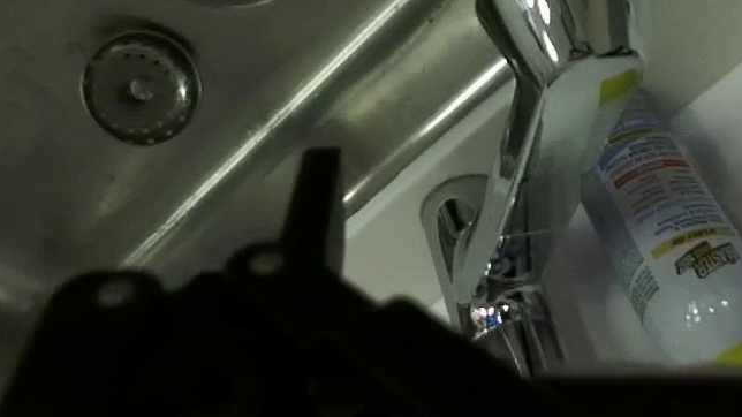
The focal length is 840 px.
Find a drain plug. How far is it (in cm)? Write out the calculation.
Location: (139, 80)
Endpoints: (107, 42), (175, 133)
Span in the image = √((175 − 107)² + (133 − 42)²) = 114 px
True span ≈ 7.8 cm
Depth = focal length × true span ÷ span in the image = 840 × 7.8 ÷ 114 = 57.5 cm
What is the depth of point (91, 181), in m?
0.650
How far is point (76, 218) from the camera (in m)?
0.668
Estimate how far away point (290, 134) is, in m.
0.614
